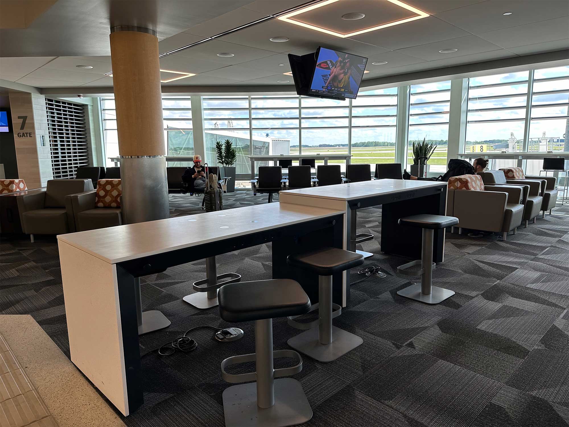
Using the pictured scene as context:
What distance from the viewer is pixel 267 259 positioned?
455 cm

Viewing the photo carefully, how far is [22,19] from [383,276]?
493 centimetres

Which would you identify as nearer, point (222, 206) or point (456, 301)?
point (456, 301)

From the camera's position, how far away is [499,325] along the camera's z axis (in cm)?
277

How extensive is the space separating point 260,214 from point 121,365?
51.9 inches

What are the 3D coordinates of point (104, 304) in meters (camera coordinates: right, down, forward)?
(-0.86, 0.43, 1.85)

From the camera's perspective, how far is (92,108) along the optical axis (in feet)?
43.1

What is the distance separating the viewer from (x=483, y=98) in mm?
10305

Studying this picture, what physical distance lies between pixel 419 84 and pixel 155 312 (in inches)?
423

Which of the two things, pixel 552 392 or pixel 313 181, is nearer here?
pixel 552 392

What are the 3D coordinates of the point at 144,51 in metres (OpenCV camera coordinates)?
(-1.46, -1.68, 4.01)

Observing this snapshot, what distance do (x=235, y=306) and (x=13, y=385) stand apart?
155cm

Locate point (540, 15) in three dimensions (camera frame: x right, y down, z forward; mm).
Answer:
(3313, -2552, 4988)

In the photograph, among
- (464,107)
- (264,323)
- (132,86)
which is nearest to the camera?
(264,323)

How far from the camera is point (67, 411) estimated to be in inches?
76.8

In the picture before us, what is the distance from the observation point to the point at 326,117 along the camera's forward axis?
12.4 meters

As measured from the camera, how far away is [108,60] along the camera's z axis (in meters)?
6.88

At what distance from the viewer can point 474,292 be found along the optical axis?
340 cm

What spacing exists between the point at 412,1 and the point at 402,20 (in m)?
0.72

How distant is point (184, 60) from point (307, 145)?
20.3ft

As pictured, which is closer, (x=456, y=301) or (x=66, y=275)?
(x=66, y=275)

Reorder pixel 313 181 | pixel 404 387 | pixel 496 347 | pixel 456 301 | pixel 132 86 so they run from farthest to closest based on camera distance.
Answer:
pixel 313 181 > pixel 132 86 > pixel 456 301 > pixel 496 347 > pixel 404 387

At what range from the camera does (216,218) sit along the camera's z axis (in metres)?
2.61
